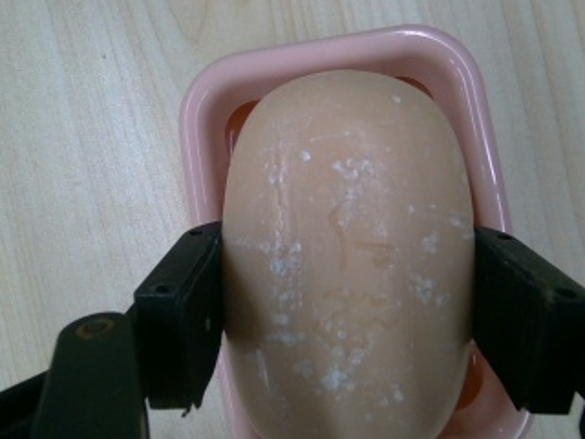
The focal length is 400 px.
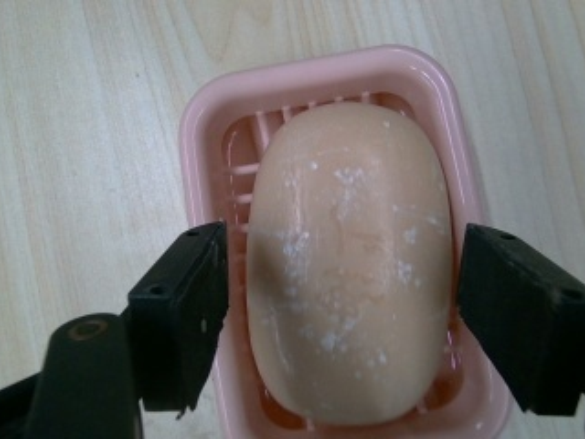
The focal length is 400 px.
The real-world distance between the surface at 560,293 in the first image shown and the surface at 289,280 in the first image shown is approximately 1.8 inches.
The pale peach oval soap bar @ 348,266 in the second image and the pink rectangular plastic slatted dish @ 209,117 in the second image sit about 2.7 inches from each other.
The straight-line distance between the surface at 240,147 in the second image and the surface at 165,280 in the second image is 2.6 inches.
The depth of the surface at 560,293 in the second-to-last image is 2.5 inches.
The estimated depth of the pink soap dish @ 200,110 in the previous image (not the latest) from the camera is 4.3 inches.
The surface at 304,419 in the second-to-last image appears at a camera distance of 2.8 inches.
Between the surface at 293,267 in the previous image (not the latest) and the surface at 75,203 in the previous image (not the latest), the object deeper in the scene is the surface at 75,203 in the previous image (not the latest).
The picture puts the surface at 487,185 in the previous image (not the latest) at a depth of 4.2 inches.
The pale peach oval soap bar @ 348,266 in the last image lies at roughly 3.1 inches from the camera.
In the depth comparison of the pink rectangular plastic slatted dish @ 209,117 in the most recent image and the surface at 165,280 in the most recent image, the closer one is the surface at 165,280 in the most recent image.
